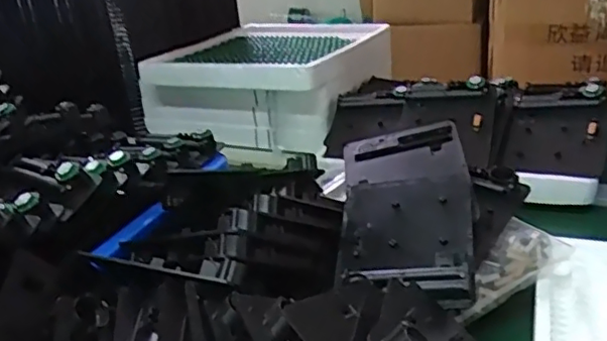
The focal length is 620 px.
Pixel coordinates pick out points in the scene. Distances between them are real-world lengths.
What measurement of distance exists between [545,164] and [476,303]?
0.287 metres

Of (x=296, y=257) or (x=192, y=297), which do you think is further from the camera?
(x=296, y=257)

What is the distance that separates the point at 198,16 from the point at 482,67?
1.365 meters

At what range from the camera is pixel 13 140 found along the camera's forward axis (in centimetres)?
61.1

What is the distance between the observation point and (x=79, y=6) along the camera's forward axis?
1001mm

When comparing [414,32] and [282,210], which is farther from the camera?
[414,32]

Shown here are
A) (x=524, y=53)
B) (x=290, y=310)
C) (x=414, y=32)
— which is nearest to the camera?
(x=290, y=310)

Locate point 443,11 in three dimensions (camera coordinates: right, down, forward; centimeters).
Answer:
(48.9, -55.6, 216.2)

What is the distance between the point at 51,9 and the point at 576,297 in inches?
33.89

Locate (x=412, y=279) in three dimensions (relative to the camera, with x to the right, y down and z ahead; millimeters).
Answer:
(82, 82, 466)

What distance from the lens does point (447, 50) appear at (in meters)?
2.227

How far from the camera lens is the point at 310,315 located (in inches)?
14.79

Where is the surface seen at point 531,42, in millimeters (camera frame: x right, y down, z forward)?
(713, -398, 1927)

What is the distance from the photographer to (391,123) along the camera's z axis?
80.0 cm

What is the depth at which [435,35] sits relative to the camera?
87.64 inches

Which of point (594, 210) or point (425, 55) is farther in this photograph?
point (425, 55)

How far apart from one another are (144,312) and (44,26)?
765mm

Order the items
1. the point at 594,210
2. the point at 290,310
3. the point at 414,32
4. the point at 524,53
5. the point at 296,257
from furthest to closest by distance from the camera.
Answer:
the point at 414,32, the point at 524,53, the point at 594,210, the point at 296,257, the point at 290,310

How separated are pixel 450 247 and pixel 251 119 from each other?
1.585 ft

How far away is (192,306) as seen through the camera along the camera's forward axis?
0.388 metres

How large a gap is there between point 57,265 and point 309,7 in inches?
95.89

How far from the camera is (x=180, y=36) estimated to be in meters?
1.041

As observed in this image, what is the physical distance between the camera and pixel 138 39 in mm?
966
